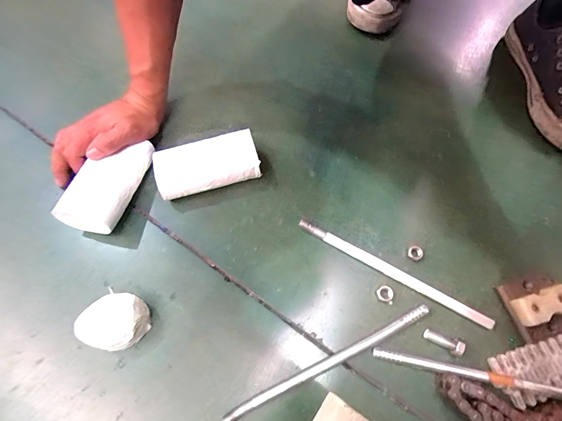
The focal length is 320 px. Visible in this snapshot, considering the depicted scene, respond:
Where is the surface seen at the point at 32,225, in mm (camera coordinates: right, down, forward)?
(-346, 21, 447)

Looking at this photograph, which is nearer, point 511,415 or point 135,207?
point 511,415

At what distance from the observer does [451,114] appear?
20.02 inches

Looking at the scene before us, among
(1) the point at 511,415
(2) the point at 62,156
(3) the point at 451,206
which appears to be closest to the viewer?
(1) the point at 511,415

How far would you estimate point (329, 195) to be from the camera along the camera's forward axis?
440 millimetres

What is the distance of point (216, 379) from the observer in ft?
1.142

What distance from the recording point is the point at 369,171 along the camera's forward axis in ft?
1.498

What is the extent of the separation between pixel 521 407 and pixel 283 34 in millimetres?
652

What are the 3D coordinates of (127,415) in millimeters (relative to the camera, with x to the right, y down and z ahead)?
(-160, 214, 335)

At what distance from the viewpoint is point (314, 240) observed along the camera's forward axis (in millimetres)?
411

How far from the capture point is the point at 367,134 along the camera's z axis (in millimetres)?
482

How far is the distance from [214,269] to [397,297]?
22.6 centimetres

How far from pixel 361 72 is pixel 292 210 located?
0.905 ft

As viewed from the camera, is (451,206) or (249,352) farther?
(451,206)

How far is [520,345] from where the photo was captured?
14.38 inches

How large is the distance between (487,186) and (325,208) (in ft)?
0.770

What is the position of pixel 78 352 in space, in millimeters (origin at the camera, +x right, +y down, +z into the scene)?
(-225, 158, 357)

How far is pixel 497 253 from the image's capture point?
411mm

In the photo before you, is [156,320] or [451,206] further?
[451,206]

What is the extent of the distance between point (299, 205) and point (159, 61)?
0.839 feet

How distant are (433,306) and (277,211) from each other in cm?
22.4

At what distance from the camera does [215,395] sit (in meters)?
0.341

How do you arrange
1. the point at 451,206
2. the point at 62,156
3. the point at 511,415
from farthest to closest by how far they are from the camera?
1. the point at 451,206
2. the point at 62,156
3. the point at 511,415
